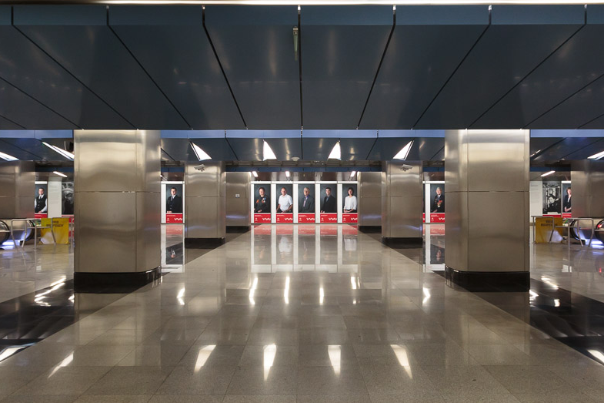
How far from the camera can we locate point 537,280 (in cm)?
1036

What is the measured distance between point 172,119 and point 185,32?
14.3ft

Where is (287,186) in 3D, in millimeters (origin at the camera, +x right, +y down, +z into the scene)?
(-1227, -1241, 36759)

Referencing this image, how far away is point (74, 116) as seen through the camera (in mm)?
9217

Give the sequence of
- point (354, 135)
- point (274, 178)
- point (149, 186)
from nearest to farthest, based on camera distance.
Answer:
point (149, 186) < point (354, 135) < point (274, 178)

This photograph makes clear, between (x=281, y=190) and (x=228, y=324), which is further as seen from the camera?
(x=281, y=190)

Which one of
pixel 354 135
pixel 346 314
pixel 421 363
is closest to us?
pixel 421 363

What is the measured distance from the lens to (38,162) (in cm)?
2407

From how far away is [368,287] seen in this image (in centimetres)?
973

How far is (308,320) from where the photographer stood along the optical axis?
6858mm

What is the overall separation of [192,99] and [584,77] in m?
6.80

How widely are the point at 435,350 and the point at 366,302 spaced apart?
280 centimetres

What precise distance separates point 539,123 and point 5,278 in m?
13.6

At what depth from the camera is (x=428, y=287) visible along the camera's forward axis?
9660 mm

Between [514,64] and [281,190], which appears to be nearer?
[514,64]

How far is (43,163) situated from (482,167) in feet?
78.5

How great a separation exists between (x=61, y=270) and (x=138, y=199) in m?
3.93

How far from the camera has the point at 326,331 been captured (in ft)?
20.3

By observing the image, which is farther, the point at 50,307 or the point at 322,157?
the point at 322,157

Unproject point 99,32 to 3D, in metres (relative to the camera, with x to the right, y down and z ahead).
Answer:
(-2.58, -2.15, 5.54)

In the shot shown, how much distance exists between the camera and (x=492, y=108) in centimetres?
832

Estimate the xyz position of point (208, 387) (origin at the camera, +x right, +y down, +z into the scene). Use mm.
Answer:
(-929, 1850, 4265)

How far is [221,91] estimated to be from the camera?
777cm
